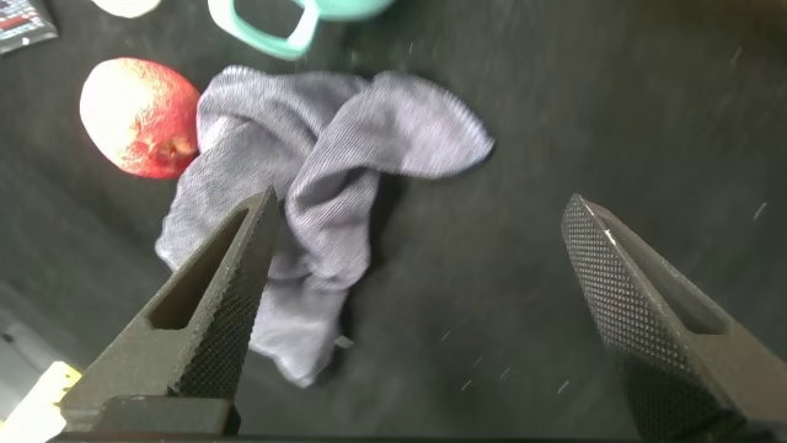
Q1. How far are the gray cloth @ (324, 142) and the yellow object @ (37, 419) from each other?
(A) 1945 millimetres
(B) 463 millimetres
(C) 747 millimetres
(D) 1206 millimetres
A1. B

